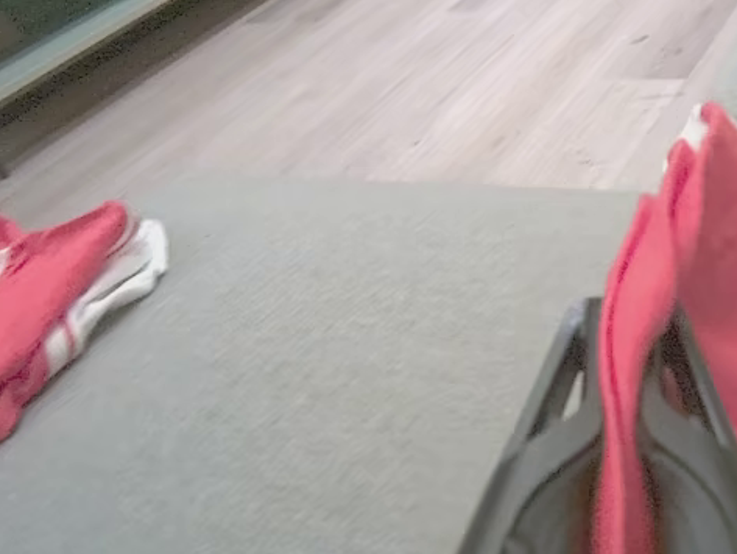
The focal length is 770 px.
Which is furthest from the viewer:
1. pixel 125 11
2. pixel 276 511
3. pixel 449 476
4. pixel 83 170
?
pixel 125 11

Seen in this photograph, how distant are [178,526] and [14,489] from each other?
4.16 inches

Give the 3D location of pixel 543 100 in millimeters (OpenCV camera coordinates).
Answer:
(291, -306, 1302)

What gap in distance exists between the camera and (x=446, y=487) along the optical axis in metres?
0.273

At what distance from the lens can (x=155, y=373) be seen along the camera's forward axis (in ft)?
1.369

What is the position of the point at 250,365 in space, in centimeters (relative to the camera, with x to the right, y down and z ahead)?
(-5.1, 4.1, 38.7)

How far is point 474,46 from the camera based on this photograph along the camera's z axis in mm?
1603

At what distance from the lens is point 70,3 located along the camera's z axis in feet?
7.580

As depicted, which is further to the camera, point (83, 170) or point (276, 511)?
point (83, 170)

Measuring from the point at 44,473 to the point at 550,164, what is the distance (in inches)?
34.59

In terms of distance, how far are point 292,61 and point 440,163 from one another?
79.1 cm

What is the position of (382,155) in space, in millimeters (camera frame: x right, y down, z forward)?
(26, -210, 1379)

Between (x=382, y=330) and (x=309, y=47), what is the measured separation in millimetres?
1705

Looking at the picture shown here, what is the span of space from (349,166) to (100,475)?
41.93 inches

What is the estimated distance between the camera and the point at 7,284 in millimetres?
480

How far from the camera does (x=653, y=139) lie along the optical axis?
1069mm

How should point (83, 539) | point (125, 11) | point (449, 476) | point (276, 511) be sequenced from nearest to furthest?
point (449, 476) < point (276, 511) < point (83, 539) < point (125, 11)

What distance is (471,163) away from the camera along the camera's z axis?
1235mm

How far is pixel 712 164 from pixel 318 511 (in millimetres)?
215

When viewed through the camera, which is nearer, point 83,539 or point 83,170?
point 83,539

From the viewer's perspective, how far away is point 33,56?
6.833 feet

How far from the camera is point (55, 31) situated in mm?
2173

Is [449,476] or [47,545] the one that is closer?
[449,476]
